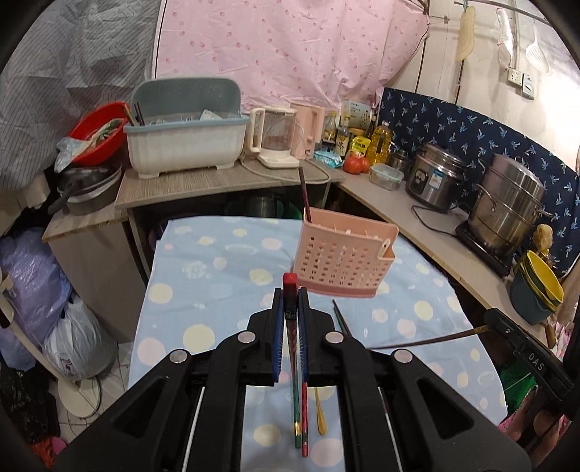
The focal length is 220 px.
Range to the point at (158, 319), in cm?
30.7 cm

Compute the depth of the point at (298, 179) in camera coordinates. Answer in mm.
739 mm

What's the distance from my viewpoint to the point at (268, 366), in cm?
6.4 cm

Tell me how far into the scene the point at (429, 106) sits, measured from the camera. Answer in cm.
89.9 cm

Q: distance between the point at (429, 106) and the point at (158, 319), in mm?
1431 mm

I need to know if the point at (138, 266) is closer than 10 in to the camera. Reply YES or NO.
NO

